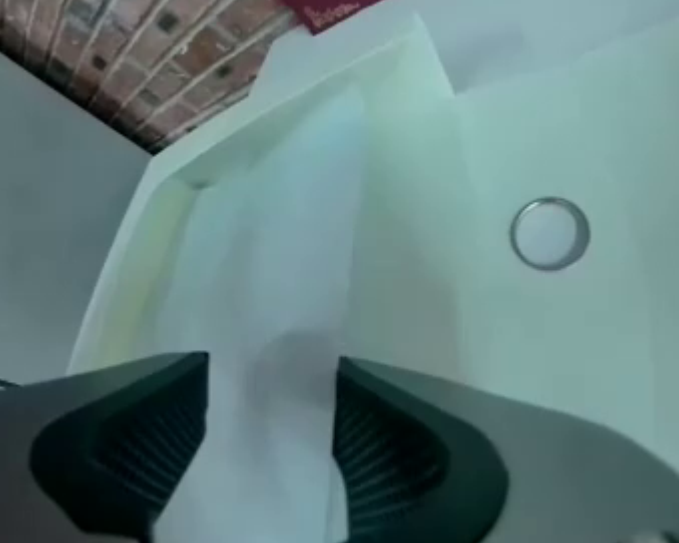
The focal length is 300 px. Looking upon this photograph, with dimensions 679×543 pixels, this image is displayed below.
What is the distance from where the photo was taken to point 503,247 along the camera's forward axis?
11.4 centimetres

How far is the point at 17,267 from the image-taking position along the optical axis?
29.7 centimetres

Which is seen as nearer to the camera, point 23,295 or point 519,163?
point 519,163

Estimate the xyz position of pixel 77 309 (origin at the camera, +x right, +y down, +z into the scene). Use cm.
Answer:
(-41.6, 8.3, 38.3)

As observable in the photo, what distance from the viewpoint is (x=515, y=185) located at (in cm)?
11.6

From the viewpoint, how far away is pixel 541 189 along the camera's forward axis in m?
0.11

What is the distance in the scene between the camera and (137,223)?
0.18m

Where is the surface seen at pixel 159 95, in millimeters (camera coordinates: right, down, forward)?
(-307, -303, 405)

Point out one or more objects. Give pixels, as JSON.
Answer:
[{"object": "small ring", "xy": [551, 233]}]

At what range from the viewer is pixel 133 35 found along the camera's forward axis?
0.28 meters

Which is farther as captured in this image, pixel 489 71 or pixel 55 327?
pixel 55 327

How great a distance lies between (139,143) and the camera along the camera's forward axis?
0.56m

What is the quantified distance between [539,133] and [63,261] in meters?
0.58

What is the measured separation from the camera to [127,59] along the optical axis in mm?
324

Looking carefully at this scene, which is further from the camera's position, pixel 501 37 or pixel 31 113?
pixel 31 113

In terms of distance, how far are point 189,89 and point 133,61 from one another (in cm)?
10.6

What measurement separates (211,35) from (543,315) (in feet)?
1.45
